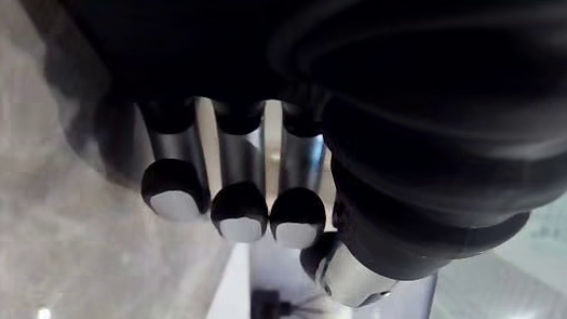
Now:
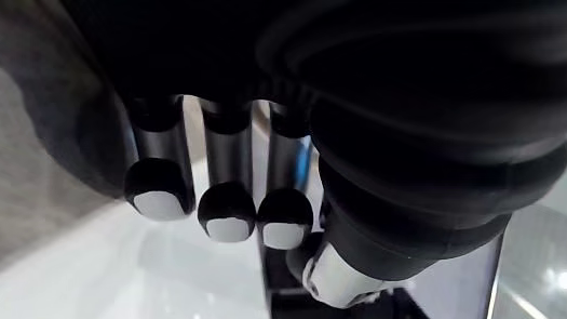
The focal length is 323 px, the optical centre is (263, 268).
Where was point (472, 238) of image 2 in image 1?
on the gripper
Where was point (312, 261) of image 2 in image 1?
moved
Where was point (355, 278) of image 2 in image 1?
moved
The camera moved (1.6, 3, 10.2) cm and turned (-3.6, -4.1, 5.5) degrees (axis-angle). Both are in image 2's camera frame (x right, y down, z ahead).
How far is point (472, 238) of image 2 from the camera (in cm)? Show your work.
Same point in image 1: it moves with the camera, so can't triangulate
Depth ≈ 6.9 cm
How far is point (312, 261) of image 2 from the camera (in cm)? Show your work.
Same point in image 1: it moved, so can't triangulate
Depth ≈ 12.3 cm
